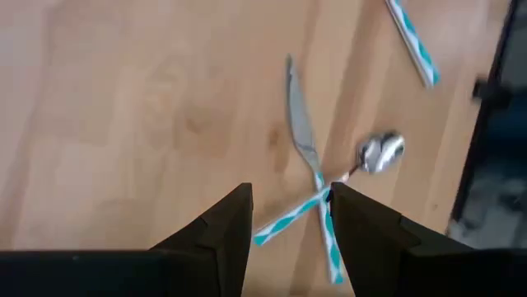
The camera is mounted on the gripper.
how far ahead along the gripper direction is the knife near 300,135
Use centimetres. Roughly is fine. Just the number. 14
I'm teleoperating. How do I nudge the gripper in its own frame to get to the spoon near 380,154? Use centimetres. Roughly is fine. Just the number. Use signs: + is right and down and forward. [11, 4, 16]
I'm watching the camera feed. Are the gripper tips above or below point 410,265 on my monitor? Above.
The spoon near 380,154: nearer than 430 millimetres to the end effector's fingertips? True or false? True.
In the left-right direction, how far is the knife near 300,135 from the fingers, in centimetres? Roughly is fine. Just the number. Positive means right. 2
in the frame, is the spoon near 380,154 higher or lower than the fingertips Higher.
